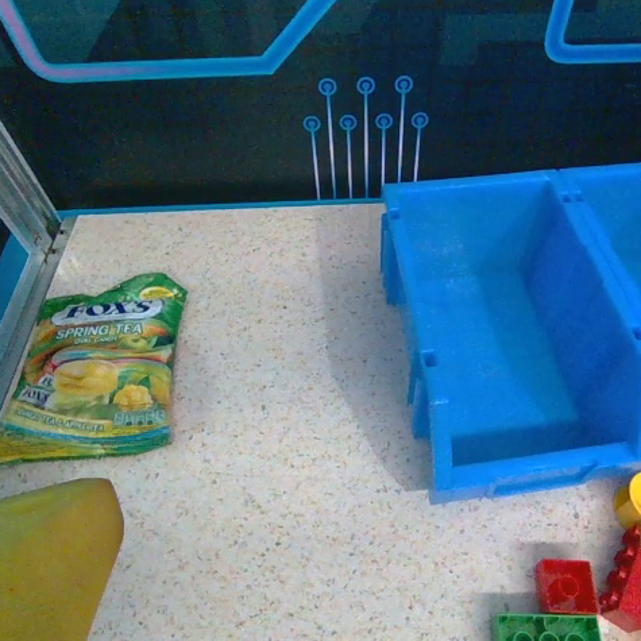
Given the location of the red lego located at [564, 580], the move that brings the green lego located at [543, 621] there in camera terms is 19 mm right, 19 mm up and 13 mm forward.
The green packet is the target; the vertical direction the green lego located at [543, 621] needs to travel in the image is up.
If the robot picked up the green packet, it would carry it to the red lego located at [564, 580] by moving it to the right in the frame.
